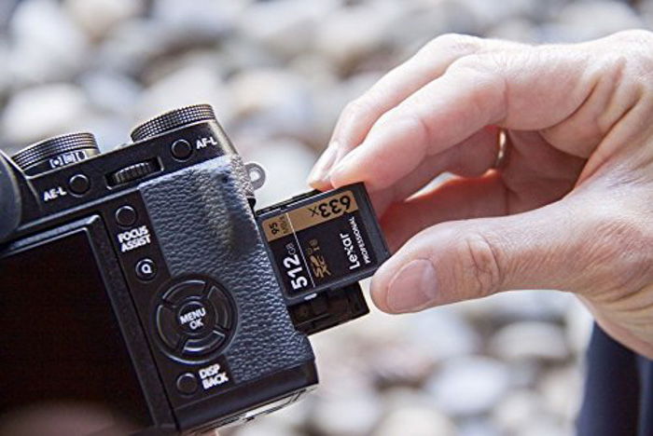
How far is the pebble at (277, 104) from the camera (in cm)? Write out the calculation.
Endpoints: (231, 104), (313, 105)
Actual size ≈ 3.8 cm
Size in pixels = √((313 - 231)² + (105 - 104)²) = 82 px
Focal length ≈ 2640 px
Depth = focal length · actual size / size in pixels = 2640 · 3.8 / 82 = 122.3 cm
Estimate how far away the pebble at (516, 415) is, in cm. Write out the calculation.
Endpoints: (491, 414), (540, 414)
Actual size ≈ 2.0 cm
Size in pixels = 540 - 491 = 49 px
Depth = focal length · actual size / size in pixels = 2640 · 2.0 / 49 = 107.8 cm
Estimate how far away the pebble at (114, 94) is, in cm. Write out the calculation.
Endpoints: (80, 83), (141, 93)
Actual size ≈ 2.9 cm
Size in pixels = √((141 - 80)² + (93 - 83)²) = 62 px
Depth = focal length · actual size / size in pixels = 2640 · 2.9 / 62 = 123.5 cm
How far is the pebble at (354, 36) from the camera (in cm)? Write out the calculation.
Endpoints: (317, 33), (397, 33)
Actual size ≈ 3.9 cm
Size in pixels = 397 - 317 = 80 px
Depth = focal length · actual size / size in pixels = 2640 · 3.9 / 80 = 128.7 cm
